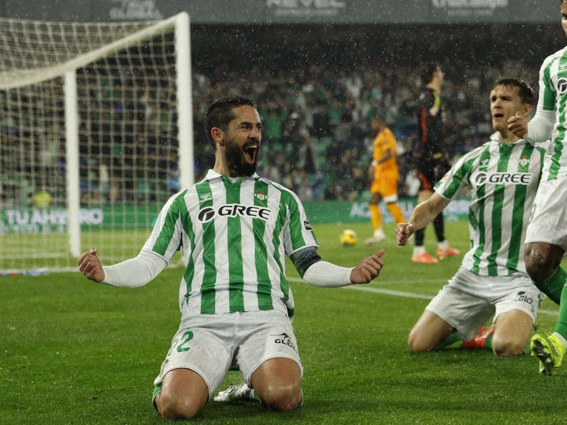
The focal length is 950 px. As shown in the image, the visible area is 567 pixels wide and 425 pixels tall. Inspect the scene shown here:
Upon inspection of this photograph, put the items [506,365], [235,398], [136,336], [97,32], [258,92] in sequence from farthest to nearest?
[258,92] > [97,32] > [136,336] > [506,365] > [235,398]

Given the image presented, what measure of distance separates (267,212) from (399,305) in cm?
346

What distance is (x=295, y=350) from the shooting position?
386cm

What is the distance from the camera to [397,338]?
225 inches

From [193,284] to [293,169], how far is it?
69.0ft

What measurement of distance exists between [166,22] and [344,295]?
443 centimetres

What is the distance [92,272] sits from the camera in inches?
136

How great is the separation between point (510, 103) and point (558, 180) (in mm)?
779

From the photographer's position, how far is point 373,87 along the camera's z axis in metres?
26.1

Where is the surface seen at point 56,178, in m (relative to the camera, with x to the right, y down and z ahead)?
(-4.92, -0.73, 20.80)

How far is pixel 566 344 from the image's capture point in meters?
3.95

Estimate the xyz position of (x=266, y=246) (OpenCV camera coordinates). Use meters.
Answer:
(-0.07, 0.14, 3.99)

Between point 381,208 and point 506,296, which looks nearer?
point 506,296

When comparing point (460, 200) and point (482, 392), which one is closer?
point (482, 392)

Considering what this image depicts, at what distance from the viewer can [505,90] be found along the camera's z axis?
5143 millimetres

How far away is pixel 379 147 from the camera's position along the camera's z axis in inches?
533

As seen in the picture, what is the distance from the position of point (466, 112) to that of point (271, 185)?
2238 cm

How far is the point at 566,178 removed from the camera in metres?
4.48

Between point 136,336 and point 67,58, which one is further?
point 67,58

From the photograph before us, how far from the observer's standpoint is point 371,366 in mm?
4781

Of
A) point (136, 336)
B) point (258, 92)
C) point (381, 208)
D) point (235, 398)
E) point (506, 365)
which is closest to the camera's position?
point (235, 398)

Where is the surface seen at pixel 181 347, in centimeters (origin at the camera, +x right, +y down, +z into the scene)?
(-41, 54, 381)

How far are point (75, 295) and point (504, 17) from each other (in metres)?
18.0
